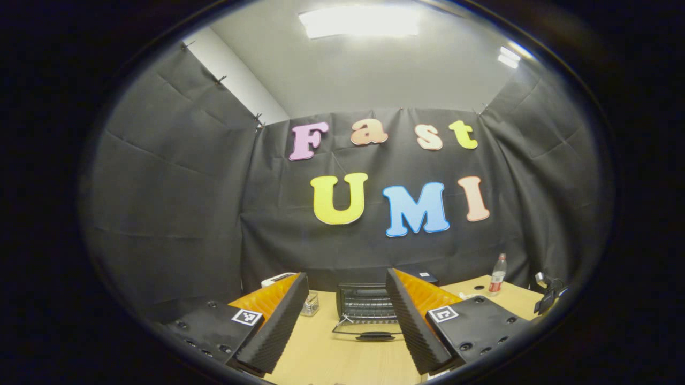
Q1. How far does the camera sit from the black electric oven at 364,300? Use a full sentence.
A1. The distance between the camera and the black electric oven at 364,300 comes out to 25 inches.

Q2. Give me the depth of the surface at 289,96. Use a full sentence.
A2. The image puts the surface at 289,96 at a depth of 85 inches.

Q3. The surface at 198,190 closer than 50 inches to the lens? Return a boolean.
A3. true

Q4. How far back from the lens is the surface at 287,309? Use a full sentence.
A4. From where the picture was taken, the surface at 287,309 is about 3 inches away.

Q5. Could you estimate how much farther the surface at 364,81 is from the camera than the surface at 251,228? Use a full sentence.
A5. The range offset of the surface at 364,81 beyond the surface at 251,228 is 34 inches.

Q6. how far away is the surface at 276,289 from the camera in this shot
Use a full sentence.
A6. The z-distance from the camera to the surface at 276,289 is 4 inches.

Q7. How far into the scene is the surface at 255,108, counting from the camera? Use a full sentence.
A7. The z-distance from the camera to the surface at 255,108 is 66 inches.

